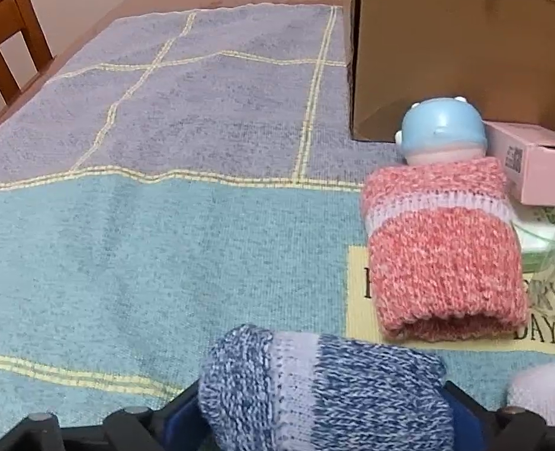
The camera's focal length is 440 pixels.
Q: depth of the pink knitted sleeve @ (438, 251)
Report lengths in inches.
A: Around 6.2 inches.
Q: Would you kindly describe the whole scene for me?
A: A table is covered with a blue and grey cloth crossed by yellow lines. A knitted item in blue and white is at the bottom, by the dark gripper, and a pink one with a pale stripe stands on the right with a rounded blue object just behind it. A brown box and a smaller pink box are further back on the right, and part of a wooden chair shows at the top left.
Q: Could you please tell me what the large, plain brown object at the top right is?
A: It looks like a cardboard box.
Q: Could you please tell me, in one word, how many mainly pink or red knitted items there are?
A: One
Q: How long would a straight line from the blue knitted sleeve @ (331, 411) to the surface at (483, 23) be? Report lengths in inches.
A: 7.5 inches or so.
